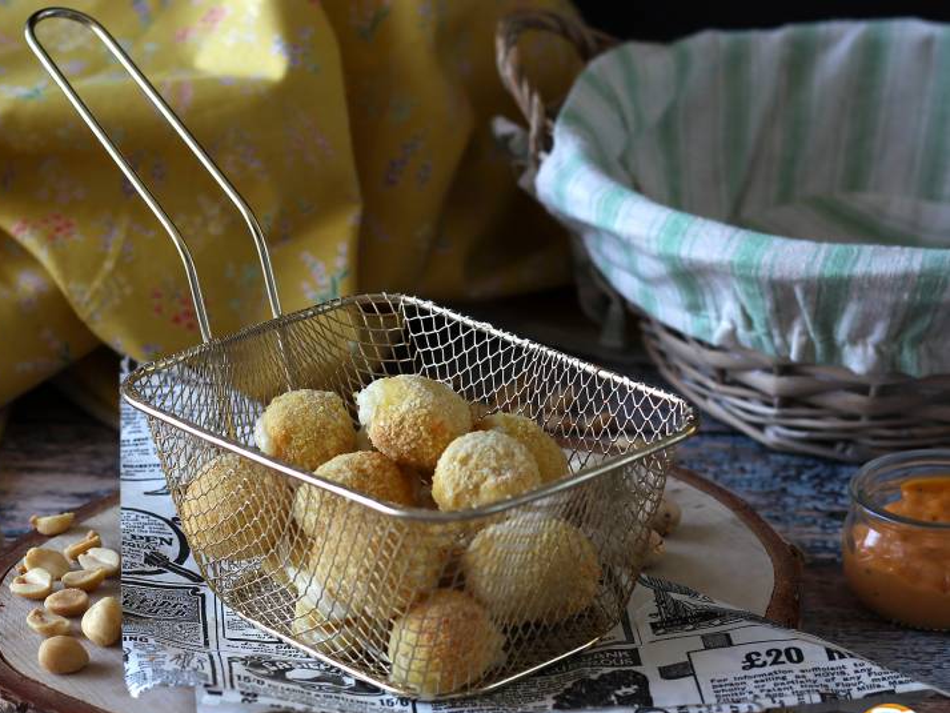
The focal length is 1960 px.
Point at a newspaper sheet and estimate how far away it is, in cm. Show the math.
Location: (573, 689)
Edge pixels: (127, 609), (926, 689)
Size in the image = √((926 − 127)² + (689 − 609)²) = 803 px
True size ≈ 24.1 cm
Distance from the camera = focal length × true size ÷ size in the image = 1960 × 24.1 ÷ 803 = 58.8 cm
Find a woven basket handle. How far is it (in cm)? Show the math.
Location: (518, 77)
Edge pixels: (529, 163), (553, 12)
Size in the image = √((553 − 529)² + (163 − 12)²) = 153 px
True size ≈ 6.5 cm
Distance from the camera = focal length × true size ÷ size in the image = 1960 × 6.5 ÷ 153 = 83.3 cm
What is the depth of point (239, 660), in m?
0.59
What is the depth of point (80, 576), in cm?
64.9
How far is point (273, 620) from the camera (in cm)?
61.0
